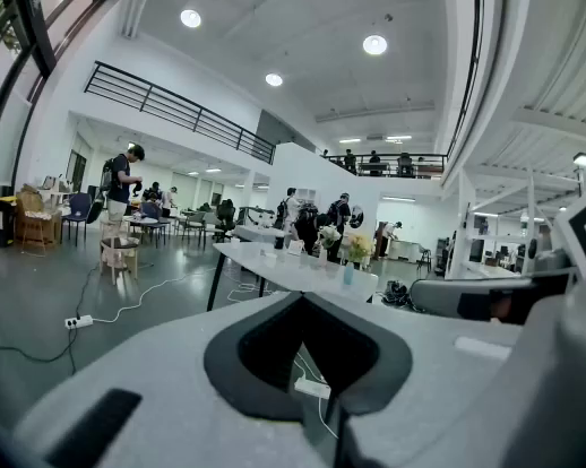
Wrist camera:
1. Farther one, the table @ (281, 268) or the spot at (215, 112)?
the spot at (215, 112)
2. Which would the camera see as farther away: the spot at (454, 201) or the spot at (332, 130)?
the spot at (332, 130)
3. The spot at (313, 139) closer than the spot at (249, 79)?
nope
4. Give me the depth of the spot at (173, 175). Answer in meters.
4.80 meters
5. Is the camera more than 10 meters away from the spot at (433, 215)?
nope
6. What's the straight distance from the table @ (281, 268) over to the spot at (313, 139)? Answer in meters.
7.46 meters
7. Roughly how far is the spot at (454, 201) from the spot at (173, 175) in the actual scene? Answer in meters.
8.93 meters
